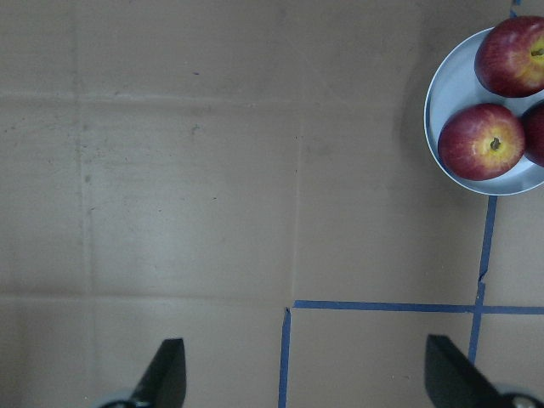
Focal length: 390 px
**Based on the image, should the gripper go right or left to line up with the plate at (x=456, y=88)?**
right

**In this frame, does nudging the apple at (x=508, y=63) right put more distance between it and the gripper?**
Yes.

**The gripper should steer clear of the plate at (x=456, y=88). Does that mean moving down or up in the image?**
down

**Quick question: up or down in the image to get the gripper closer to the apple?**
up

